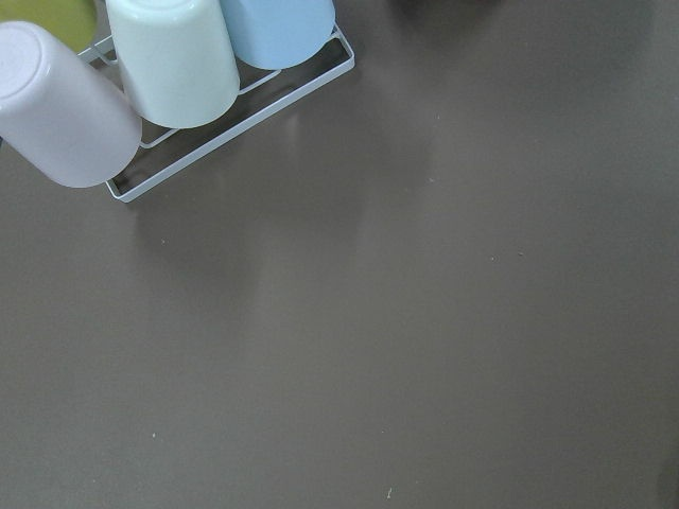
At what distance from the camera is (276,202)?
40.1cm

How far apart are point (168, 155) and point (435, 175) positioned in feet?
0.722

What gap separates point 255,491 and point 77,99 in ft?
0.973

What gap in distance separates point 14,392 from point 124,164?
8.68 inches

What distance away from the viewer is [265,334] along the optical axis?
1.275 ft

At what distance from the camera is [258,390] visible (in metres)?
0.384

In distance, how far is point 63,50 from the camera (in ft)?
0.884

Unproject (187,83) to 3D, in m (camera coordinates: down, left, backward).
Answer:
(-0.104, 0.091, -0.294)

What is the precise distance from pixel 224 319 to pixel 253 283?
0.119 feet

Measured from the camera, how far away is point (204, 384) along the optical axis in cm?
38.7

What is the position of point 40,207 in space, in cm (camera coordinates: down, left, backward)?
(-4.2, 25.1, -41.4)

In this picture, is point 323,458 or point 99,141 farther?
point 323,458

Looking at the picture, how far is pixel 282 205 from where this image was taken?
40.1 cm

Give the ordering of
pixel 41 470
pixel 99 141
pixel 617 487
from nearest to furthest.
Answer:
pixel 99 141 → pixel 617 487 → pixel 41 470

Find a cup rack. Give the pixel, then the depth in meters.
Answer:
[236,129], 0.405 meters

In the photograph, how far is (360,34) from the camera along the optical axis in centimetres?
41.5

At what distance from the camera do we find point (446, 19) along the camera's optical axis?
411mm

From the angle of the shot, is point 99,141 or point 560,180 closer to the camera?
point 99,141
